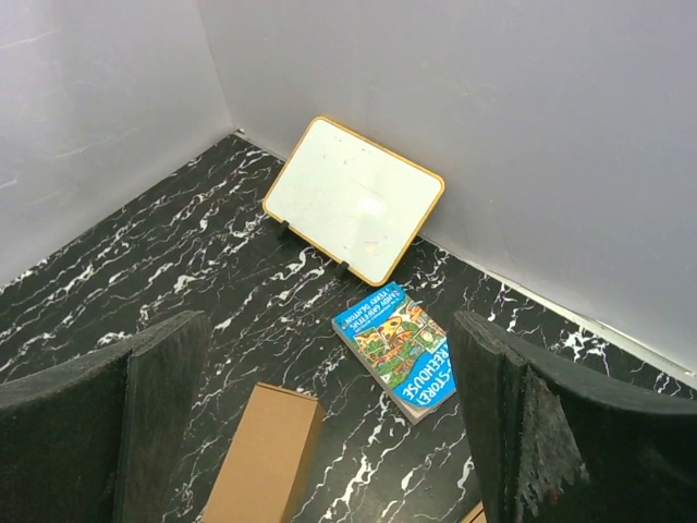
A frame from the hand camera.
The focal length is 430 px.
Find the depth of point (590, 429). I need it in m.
around 0.069 m
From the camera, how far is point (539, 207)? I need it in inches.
around 25.1 in
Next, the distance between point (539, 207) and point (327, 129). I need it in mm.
around 402 mm
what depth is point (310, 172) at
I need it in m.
around 0.800 m
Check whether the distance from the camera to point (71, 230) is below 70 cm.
no
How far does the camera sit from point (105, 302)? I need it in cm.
around 74.5 cm
